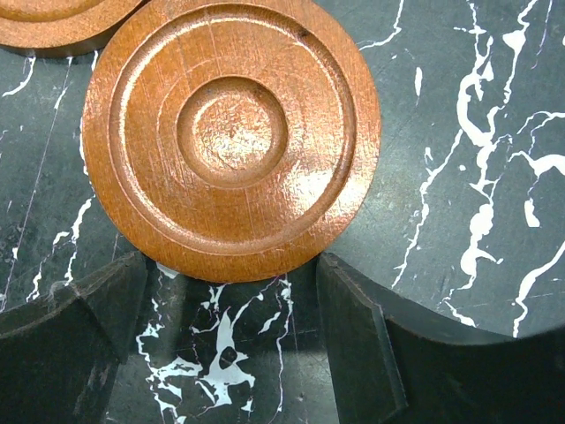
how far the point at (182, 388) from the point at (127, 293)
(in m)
0.057 m
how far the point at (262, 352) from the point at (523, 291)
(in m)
0.108 m
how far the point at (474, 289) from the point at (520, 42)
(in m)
0.097 m
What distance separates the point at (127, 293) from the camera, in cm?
12.3 cm
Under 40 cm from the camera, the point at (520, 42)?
yes
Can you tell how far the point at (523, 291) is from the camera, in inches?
6.4 in
